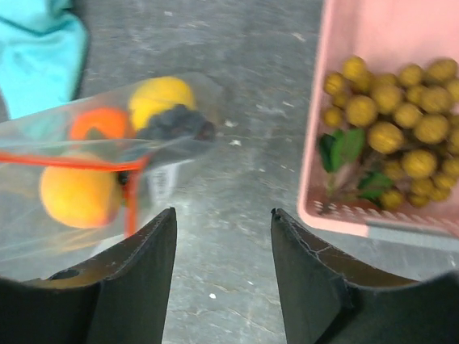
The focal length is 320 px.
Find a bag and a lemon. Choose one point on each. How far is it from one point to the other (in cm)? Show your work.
Bag: at (71, 176), depth ~ 31.6 cm
Lemon: at (157, 94), depth ~ 32.8 cm
Difference in the image plane ~ 12.0 cm
Depth difference = 32.8 - 31.6 = 1.2 cm
Total distance = sqrt(difference in the image plane**2 + depth difference**2) = sqrt(12.0**2 + 1.2**2) = 12.1 cm
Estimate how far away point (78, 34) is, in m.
0.405
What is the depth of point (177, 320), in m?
0.429
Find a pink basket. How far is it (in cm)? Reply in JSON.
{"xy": [394, 24], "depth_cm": 34.0}
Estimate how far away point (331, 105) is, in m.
0.320
